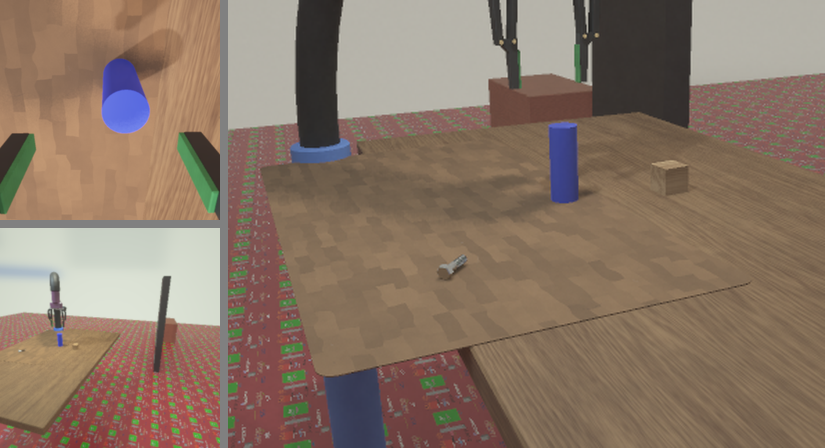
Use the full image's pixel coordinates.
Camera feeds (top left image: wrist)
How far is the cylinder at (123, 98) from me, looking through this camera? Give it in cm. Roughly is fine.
16 cm.
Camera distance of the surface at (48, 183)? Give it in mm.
307 mm.
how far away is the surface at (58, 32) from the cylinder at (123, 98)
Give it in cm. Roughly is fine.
11 cm.
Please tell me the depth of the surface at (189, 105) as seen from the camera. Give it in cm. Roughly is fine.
27 cm.
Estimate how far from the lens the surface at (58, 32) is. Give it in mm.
231 mm.
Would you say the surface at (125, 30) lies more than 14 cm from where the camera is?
Yep.
